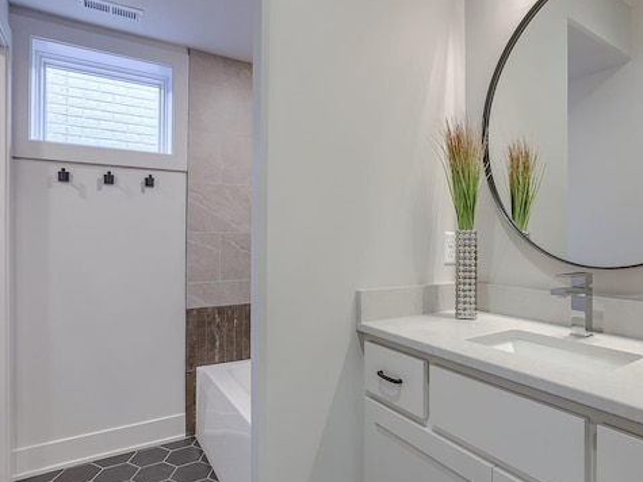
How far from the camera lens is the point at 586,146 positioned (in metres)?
1.27

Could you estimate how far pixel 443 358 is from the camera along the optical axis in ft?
3.31

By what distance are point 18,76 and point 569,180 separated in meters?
2.71

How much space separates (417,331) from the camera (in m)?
1.20

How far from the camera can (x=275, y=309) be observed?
1.24 m

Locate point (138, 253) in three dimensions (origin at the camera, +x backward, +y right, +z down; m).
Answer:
(-2.57, -1.10, 0.08)

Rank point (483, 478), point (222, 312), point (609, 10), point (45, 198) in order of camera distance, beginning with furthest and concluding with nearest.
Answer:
point (222, 312)
point (45, 198)
point (609, 10)
point (483, 478)

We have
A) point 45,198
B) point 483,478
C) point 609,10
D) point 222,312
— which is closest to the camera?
point 483,478

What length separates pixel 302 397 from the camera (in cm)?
127

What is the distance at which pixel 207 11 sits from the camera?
230cm

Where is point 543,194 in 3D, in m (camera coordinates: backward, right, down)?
(-1.38, 0.79, -0.17)

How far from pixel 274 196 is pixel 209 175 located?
65.2 inches

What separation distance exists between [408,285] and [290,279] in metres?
0.47

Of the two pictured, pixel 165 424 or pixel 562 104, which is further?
pixel 165 424

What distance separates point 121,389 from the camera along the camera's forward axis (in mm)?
2500

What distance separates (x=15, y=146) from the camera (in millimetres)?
2306

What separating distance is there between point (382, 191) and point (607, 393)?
92cm

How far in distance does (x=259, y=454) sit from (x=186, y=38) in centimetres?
240

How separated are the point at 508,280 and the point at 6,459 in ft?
8.46

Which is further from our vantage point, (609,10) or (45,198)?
(45,198)

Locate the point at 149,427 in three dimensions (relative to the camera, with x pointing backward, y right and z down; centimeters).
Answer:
(-254, -104, 115)

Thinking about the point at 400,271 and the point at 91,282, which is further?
the point at 91,282

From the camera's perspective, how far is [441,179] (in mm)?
1572
